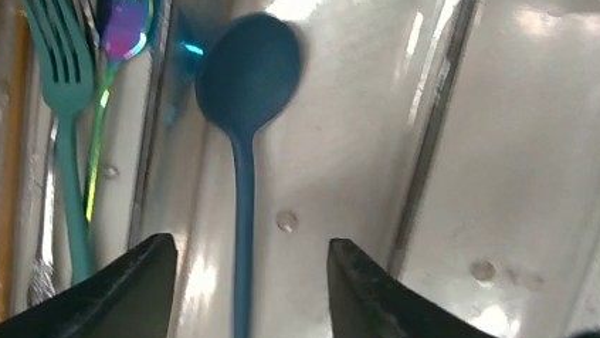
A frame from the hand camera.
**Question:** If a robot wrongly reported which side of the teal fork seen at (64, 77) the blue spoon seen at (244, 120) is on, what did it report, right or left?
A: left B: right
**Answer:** A

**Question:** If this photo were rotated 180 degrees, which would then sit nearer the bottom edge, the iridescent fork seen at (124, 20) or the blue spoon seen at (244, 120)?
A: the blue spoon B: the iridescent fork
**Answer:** B

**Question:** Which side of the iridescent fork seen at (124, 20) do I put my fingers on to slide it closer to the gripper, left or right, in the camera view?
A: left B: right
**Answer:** A

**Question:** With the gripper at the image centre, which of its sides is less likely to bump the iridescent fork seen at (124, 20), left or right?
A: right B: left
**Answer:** A

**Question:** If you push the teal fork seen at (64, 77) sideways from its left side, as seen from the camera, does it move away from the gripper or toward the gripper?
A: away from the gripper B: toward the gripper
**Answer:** B

